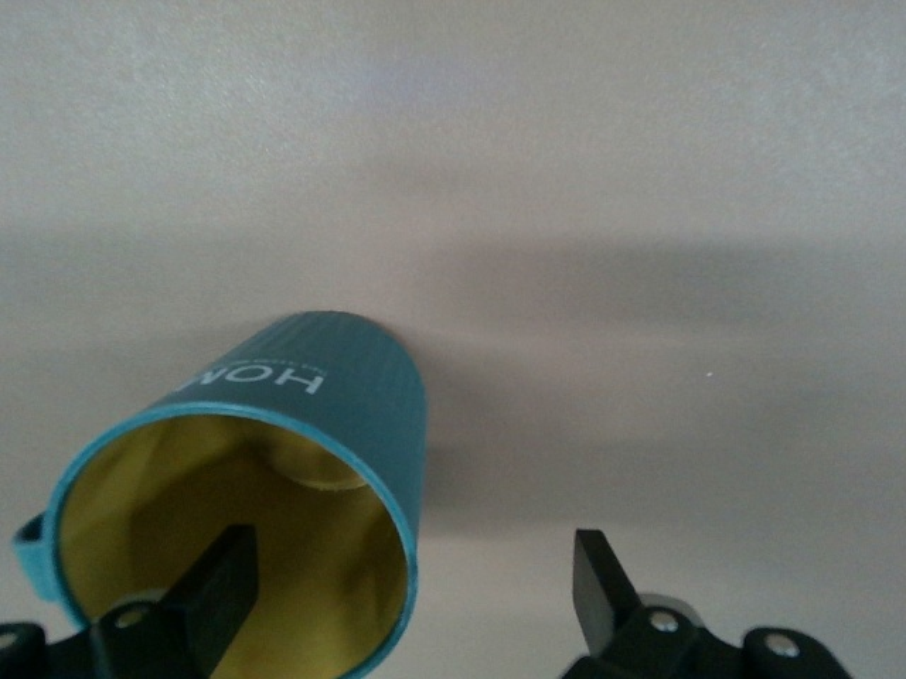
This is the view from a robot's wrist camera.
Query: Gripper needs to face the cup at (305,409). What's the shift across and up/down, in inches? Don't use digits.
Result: left one inch, up two inches
